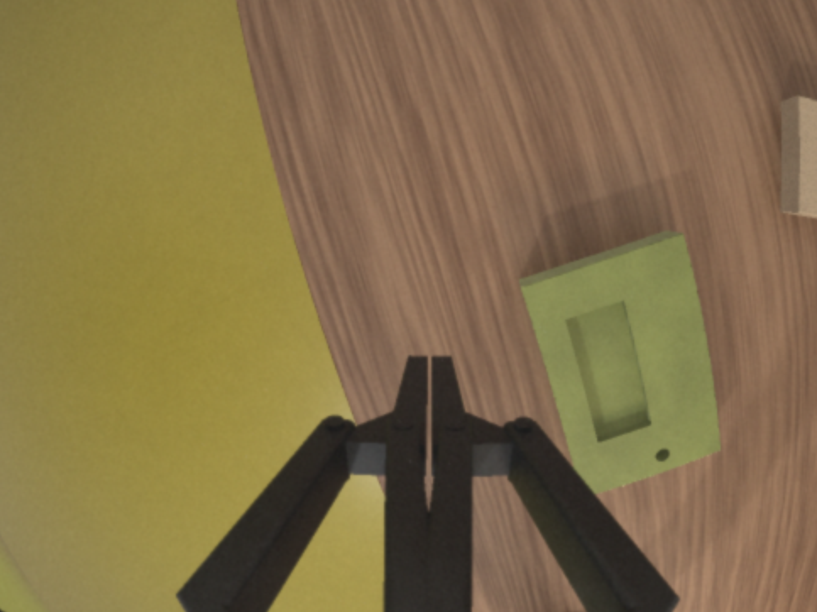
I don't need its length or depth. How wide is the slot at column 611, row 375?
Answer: 3.4 centimetres
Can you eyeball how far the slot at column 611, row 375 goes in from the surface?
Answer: 0.7 centimetres
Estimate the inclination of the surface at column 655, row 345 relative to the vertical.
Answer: 90°
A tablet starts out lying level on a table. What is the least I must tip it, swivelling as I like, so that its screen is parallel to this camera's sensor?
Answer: 17°
